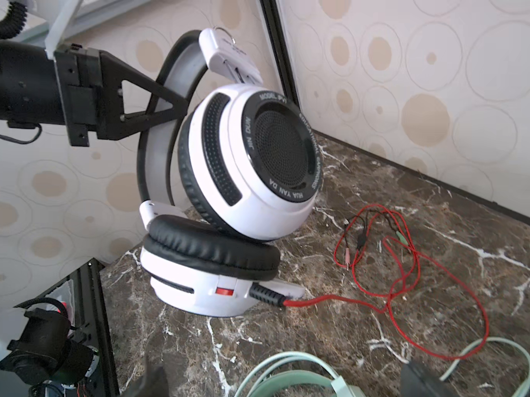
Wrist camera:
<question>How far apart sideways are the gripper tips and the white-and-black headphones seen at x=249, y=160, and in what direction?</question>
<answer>19 mm left, more or less.</answer>
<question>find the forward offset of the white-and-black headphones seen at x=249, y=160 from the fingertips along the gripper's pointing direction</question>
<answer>Around 91 mm forward.</answer>
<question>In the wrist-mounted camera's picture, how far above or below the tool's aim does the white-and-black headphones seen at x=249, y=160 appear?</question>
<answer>About 52 mm up.</answer>
